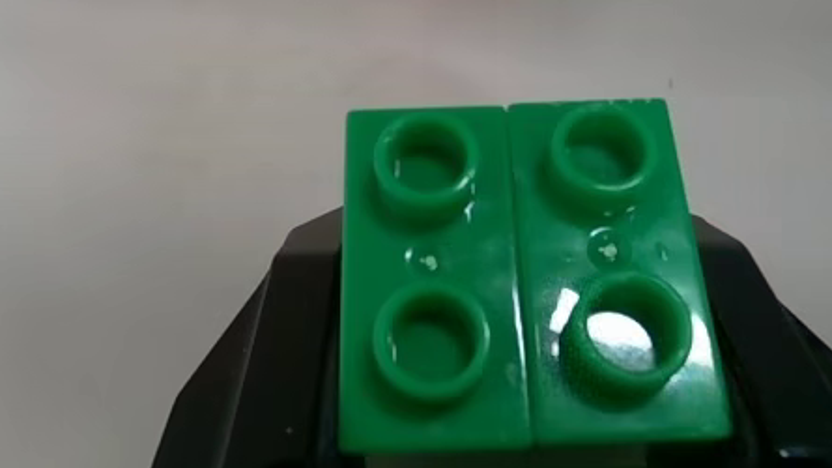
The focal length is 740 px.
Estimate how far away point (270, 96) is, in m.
0.122
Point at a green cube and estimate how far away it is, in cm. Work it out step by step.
Location: (432, 369)
Endpoints: (425, 111), (436, 451)
Span in the image = √((436 - 425)² + (451 - 111)²) = 340 px
True span ≈ 3.3 cm
Distance from the camera = focal length × true span / span in the image = 740 × 3.3 / 340 = 7.2 cm
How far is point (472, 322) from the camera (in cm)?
6.6
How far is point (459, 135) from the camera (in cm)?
7.4
